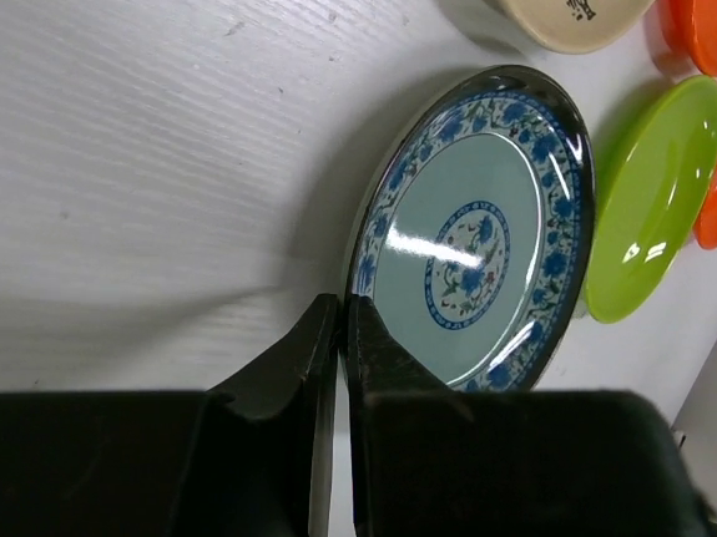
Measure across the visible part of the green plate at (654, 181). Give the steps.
Real span ≈ 14.3 cm
Edge pixels: (600, 320), (694, 77)
Span in the image = √((694 - 600)² + (320 - 77)²) = 261 px
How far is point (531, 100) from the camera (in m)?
0.180
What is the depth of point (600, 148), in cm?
25.0
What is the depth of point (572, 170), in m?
0.209
